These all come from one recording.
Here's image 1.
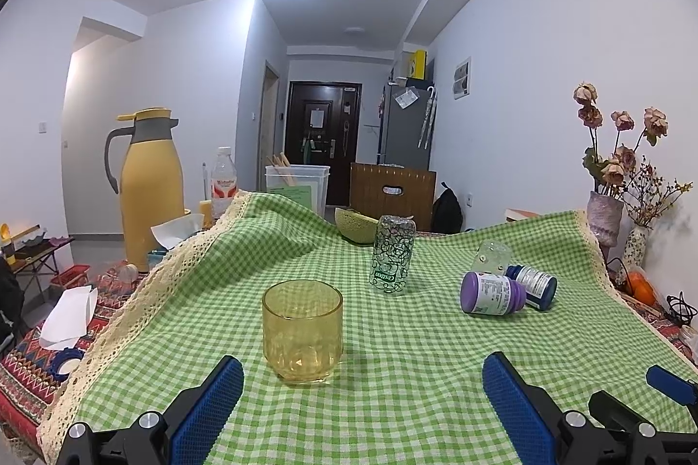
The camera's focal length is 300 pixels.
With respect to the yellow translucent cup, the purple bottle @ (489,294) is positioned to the right in the frame.
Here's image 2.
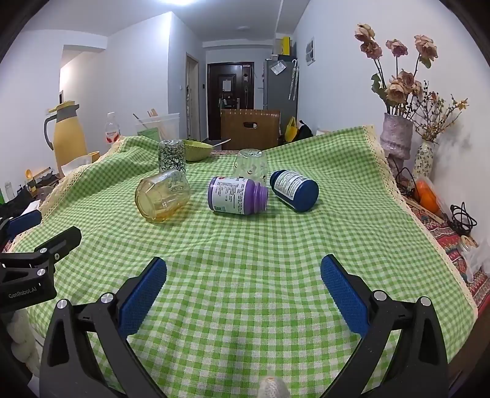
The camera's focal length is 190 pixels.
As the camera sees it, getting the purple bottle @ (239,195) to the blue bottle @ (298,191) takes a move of 10.4cm to the right, 0.8cm up and 1.5cm forward.
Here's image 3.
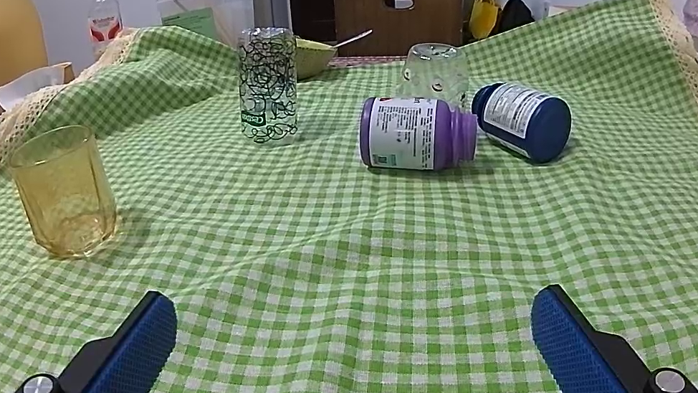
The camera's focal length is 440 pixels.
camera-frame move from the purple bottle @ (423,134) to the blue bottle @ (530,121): 10.1cm to the right, 1.4cm up and 1.0cm forward
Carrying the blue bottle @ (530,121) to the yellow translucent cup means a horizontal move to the left in the frame.
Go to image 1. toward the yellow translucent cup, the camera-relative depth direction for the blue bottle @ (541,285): closer
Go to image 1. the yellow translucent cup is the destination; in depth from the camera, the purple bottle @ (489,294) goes closer
